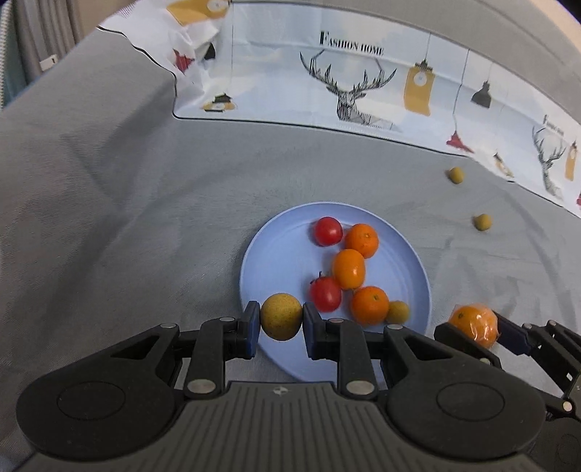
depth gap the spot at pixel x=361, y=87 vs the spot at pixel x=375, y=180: 0.099 m
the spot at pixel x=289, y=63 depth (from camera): 0.432 m
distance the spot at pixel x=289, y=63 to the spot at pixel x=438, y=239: 0.406 m
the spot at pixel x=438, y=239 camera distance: 0.318 m
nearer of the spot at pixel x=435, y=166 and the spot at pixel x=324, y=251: the spot at pixel x=324, y=251
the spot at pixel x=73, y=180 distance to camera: 0.181 m
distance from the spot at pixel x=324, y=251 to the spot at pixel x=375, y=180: 0.147 m
